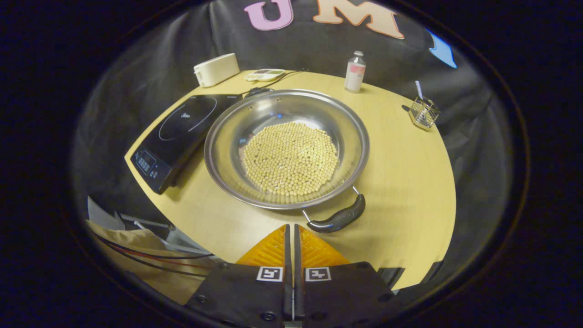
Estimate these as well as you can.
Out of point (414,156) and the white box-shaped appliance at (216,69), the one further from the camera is the white box-shaped appliance at (216,69).
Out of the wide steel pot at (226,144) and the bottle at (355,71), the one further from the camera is the bottle.
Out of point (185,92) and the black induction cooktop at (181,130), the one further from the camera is point (185,92).
